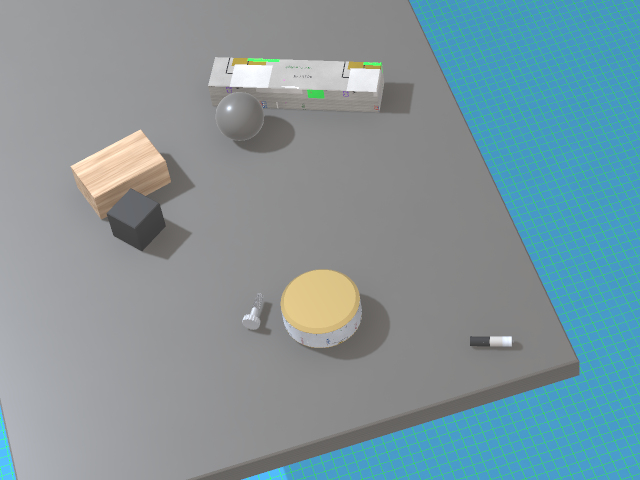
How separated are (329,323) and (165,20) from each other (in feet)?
1.79

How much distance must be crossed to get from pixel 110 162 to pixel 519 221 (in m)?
1.14

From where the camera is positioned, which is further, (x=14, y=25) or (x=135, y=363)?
(x=14, y=25)

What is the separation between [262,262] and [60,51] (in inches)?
17.18

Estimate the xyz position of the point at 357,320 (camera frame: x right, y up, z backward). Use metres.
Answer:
(0.040, -0.086, -1.937)

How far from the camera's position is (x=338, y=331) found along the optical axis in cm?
191.8

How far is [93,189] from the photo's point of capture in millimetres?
2059

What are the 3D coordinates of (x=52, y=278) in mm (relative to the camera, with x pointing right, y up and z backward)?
(-299, -43, -2038)

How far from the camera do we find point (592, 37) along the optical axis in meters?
3.31

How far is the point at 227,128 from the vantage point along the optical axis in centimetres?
210.0

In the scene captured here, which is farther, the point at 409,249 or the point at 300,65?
the point at 300,65

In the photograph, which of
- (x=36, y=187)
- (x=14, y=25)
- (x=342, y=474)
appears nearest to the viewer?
(x=36, y=187)

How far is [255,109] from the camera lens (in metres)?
2.10

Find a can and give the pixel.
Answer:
[321, 308]

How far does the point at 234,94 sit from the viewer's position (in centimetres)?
210.7

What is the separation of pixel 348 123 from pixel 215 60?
0.588ft

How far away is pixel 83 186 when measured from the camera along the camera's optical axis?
6.813ft

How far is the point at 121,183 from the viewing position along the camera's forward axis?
6.762 ft

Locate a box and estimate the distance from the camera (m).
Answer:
(300, 83), 2.130 m
